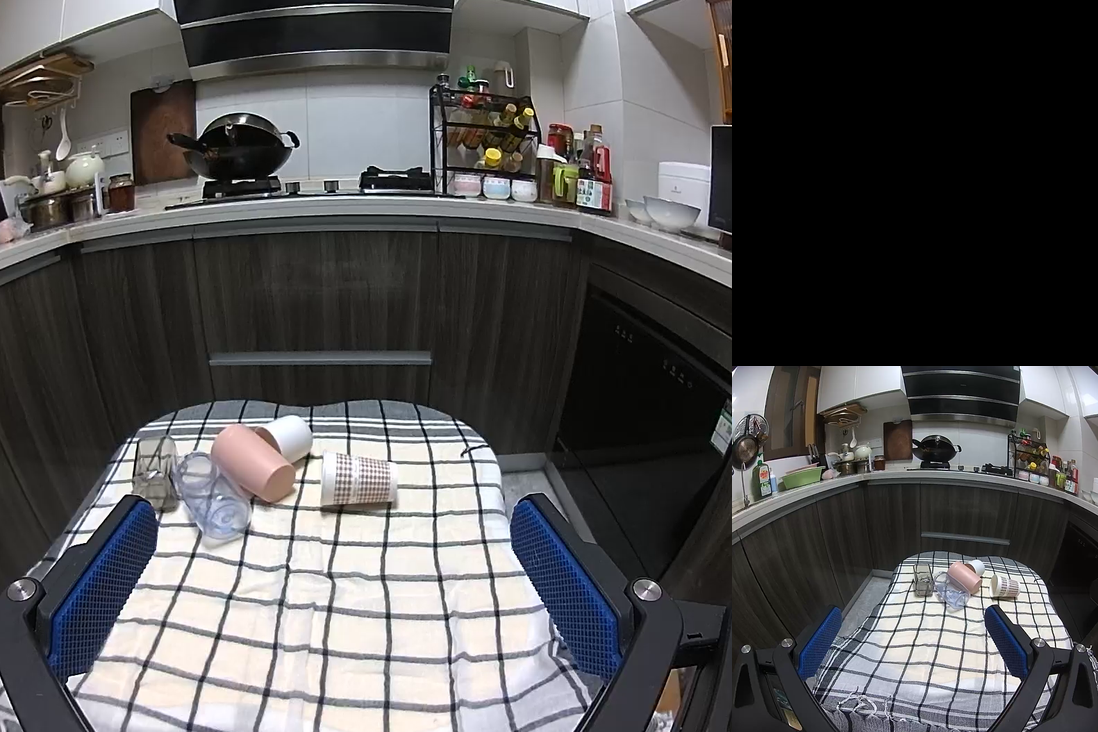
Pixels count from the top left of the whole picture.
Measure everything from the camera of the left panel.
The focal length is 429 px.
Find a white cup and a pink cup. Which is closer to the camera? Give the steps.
White cup: pixel (289, 439), depth: about 59.2 cm
Pink cup: pixel (255, 473), depth: about 52.6 cm
Compare the depths: 52.6 < 59.2
Answer: pink cup
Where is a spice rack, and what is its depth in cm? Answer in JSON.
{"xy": [487, 149], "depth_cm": 114.3}
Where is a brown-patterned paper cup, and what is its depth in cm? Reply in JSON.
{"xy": [358, 481], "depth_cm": 50.8}
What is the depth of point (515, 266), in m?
0.974
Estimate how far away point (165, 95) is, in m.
1.257
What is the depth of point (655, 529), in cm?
62.6
